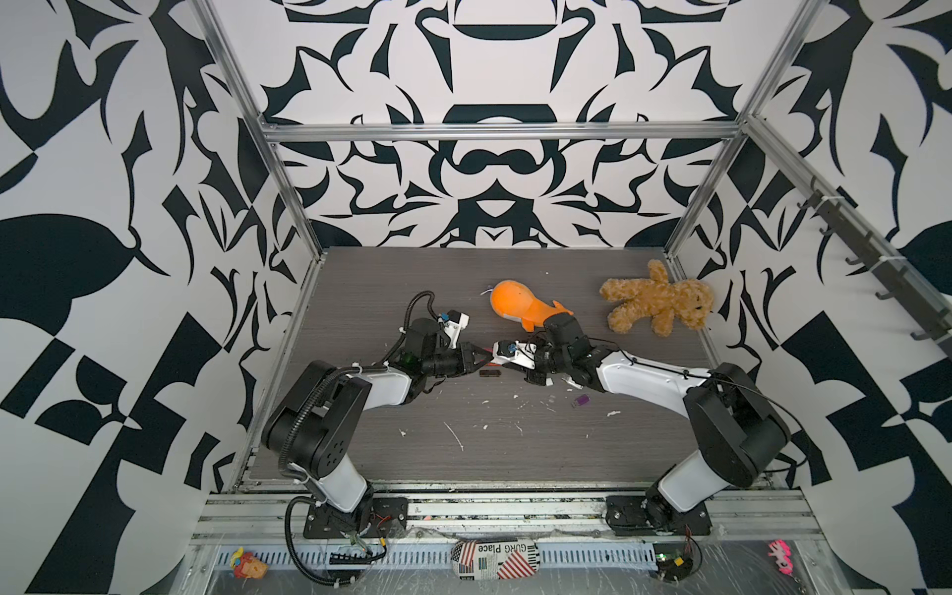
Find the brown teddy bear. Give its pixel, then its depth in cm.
(688, 302), 100.0 cm
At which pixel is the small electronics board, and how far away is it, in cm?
(671, 558), 72.7 cm
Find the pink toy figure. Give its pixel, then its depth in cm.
(782, 553), 71.2 cm
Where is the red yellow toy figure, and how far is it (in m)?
(244, 564), 0.679 m
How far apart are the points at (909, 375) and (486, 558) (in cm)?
75.4
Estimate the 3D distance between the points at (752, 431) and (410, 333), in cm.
54.8
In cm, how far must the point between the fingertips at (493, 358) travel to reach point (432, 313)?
17.7
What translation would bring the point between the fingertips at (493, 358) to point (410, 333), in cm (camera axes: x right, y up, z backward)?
-16.6, 7.4, 15.1
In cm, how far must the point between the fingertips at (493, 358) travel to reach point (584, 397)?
24.9
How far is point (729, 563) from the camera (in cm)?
70.8
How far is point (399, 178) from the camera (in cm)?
106.7
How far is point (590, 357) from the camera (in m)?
0.68
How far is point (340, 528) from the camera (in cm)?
68.7
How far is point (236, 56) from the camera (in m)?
0.82
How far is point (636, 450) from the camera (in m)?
0.84
